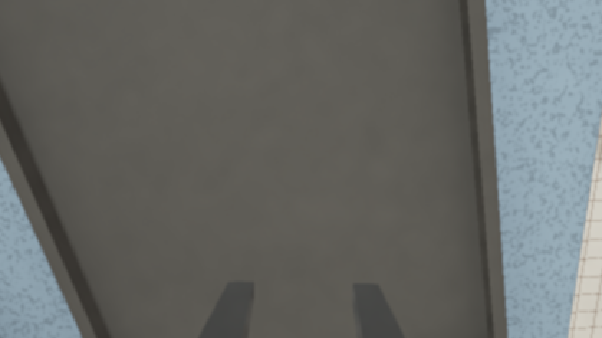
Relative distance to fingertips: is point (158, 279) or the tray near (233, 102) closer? The tray near (233, 102).
